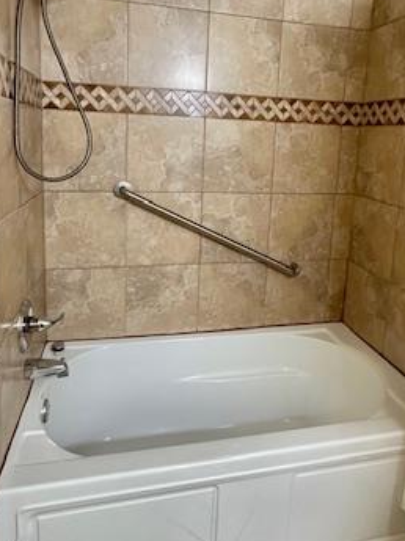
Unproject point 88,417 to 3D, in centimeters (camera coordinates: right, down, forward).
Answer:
(-46, 57, 188)

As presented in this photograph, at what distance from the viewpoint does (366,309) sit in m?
1.95

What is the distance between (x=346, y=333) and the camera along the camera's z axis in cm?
207

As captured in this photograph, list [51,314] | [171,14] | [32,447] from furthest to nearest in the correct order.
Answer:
[51,314], [171,14], [32,447]

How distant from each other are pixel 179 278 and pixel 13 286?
794 mm

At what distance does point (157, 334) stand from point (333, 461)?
910mm

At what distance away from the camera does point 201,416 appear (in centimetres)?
203

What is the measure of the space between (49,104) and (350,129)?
1.31 m

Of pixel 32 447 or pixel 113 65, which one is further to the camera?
pixel 113 65

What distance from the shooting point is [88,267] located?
185cm

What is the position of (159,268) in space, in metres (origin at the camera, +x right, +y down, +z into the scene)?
(-0.19, -0.02, 1.92)

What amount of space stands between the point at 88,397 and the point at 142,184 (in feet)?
2.94

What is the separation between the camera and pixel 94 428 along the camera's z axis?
1.91m

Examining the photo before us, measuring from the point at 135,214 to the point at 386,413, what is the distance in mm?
1184

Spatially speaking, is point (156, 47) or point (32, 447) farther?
point (156, 47)

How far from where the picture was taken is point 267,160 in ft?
6.07

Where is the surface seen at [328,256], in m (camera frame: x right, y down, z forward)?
(0.61, -0.08, 2.06)

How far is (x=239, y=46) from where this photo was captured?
5.46 feet

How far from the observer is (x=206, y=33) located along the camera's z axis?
1.62 meters

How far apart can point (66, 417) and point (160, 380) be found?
40 centimetres

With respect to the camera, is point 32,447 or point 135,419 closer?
point 32,447

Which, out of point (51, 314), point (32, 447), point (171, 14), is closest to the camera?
point (32, 447)

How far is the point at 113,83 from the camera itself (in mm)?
1626
